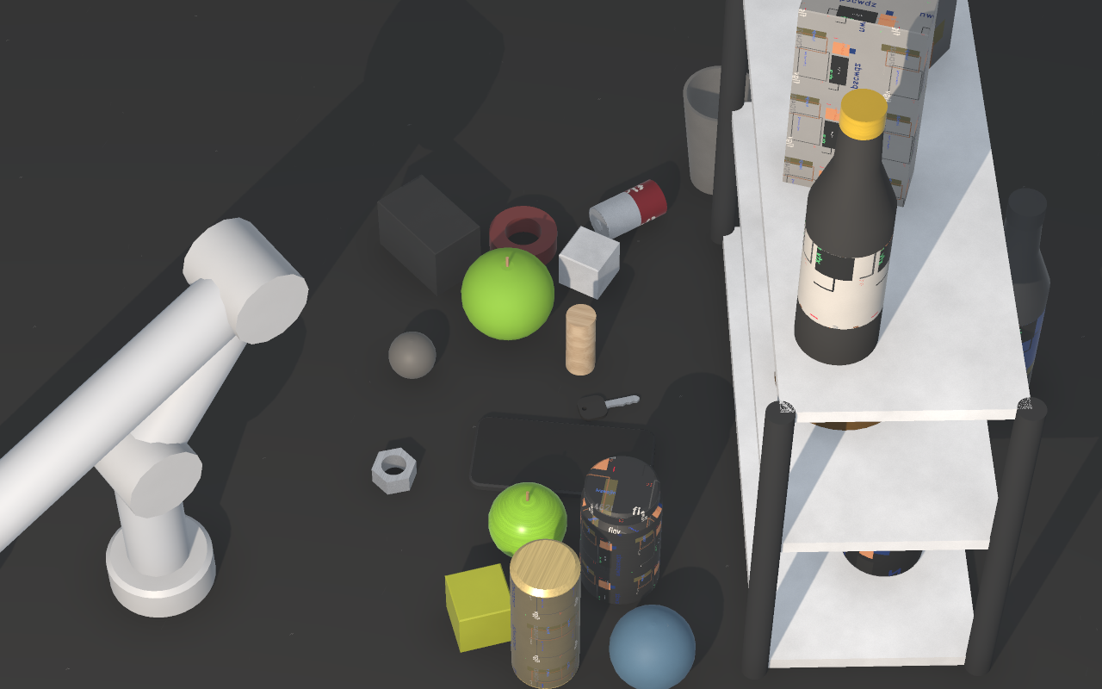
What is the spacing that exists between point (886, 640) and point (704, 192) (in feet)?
1.631

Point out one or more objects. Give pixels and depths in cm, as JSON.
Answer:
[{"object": "cube", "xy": [479, 607], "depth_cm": 221.5}, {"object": "jar", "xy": [621, 530], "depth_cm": 218.8}]

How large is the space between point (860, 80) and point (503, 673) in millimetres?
554

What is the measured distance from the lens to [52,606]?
2.269 metres

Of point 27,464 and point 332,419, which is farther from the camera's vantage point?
point 332,419

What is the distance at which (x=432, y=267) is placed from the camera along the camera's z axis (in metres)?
2.446

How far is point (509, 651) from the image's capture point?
2.243m

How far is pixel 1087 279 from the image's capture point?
2.484 meters

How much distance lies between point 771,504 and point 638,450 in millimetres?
323

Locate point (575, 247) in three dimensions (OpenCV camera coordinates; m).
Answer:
(0.021, -0.083, 2.456)

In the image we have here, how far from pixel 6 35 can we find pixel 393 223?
0.464m

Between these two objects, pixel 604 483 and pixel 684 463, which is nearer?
pixel 604 483

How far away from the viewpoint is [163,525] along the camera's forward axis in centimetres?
219.7

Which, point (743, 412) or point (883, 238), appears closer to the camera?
point (883, 238)

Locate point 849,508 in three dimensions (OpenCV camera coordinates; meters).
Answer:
(0.221, 0.122, 2.122)

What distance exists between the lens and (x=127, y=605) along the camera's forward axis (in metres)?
2.259

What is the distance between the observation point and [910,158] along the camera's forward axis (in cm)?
205.9

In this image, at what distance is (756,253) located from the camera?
2280mm
